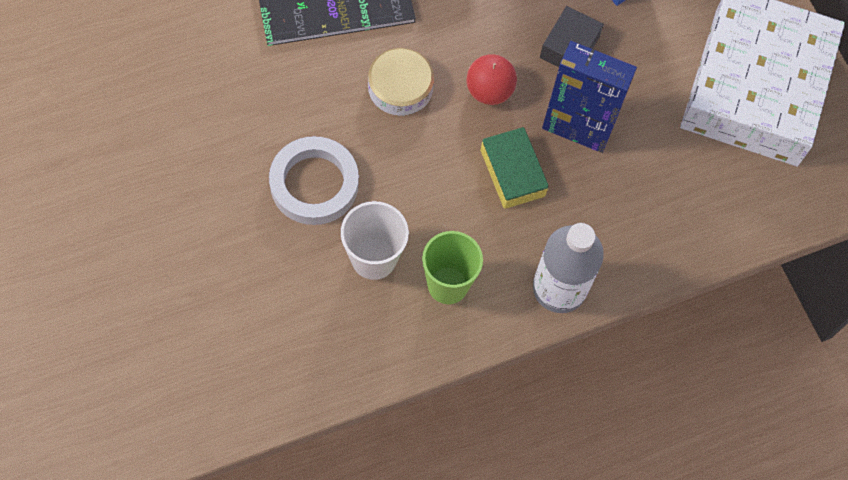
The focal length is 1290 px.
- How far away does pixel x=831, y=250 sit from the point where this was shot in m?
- 2.13 metres
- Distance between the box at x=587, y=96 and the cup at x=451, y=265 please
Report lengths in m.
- 0.26 metres
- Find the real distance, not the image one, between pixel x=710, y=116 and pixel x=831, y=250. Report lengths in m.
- 0.61 metres
